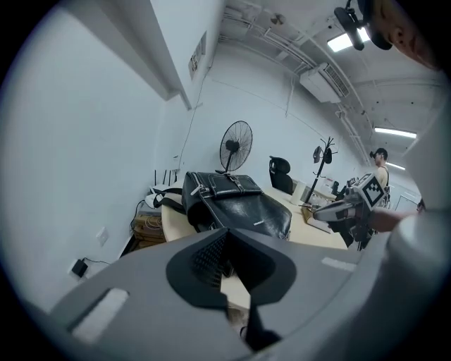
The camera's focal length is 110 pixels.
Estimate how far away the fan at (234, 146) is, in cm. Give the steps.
Real size ≈ 47.4 cm
Opposite edges: (220, 144), (250, 149)
Size in the image = √((250 − 220)² + (149 − 144)²) = 30 px
Distance from the camera = focal length × real size ÷ size in the image = 110 × 47.4 ÷ 30 = 173.8 cm
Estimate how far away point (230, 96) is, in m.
1.539
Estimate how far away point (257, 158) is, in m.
1.868
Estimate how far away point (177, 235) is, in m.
0.243
